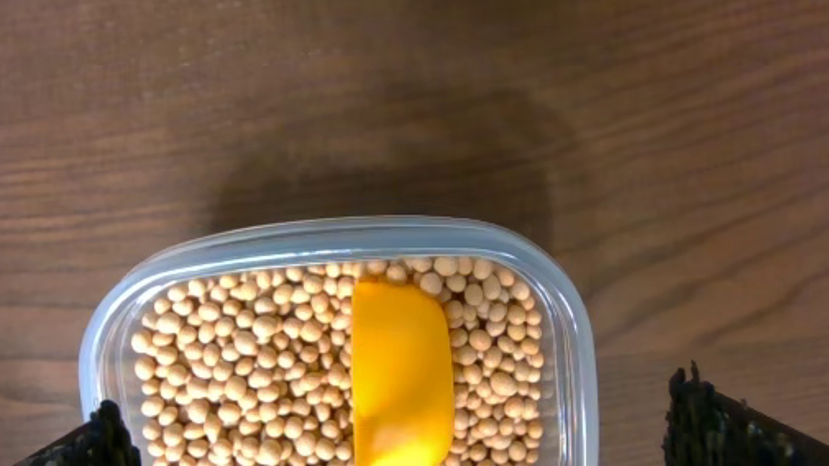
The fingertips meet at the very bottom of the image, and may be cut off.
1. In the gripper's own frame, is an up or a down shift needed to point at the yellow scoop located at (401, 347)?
down
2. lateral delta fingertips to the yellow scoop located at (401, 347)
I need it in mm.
right by 5 mm
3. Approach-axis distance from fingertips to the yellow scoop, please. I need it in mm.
67 mm
